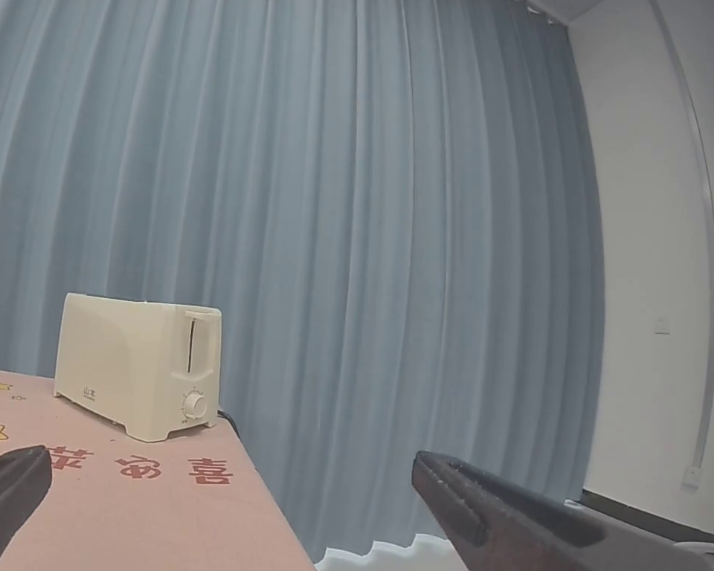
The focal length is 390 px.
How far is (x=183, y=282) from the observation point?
1055mm

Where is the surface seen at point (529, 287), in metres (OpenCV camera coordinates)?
(0.768, 0.012, 1.731)

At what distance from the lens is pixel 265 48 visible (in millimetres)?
1203

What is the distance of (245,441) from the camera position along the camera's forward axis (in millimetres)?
1137

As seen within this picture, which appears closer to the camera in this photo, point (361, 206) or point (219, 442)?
point (219, 442)

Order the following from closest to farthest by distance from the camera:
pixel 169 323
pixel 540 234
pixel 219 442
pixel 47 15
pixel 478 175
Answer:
pixel 169 323, pixel 219 442, pixel 47 15, pixel 478 175, pixel 540 234

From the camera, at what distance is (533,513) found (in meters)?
0.075

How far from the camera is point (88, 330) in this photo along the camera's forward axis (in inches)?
15.99

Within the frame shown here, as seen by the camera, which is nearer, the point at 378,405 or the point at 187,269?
the point at 187,269

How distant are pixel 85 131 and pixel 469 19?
182.7cm

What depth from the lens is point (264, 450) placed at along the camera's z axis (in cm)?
116.6

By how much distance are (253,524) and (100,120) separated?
120.1 cm

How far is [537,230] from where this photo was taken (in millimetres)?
1769

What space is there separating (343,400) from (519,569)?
50.18 inches

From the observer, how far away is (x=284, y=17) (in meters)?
1.257

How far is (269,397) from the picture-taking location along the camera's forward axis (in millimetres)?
1179

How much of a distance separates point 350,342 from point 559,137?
1.577 metres

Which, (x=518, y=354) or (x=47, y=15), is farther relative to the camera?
(x=518, y=354)

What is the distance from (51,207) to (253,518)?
107.3 centimetres

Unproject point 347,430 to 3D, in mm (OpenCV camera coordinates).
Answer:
(-17, 492, 1305)

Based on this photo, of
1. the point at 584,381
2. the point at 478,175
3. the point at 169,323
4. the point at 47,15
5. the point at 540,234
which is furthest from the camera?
the point at 584,381

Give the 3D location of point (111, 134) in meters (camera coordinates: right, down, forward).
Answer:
(-0.724, -0.470, 0.964)

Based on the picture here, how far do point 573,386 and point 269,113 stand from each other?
6.140 feet
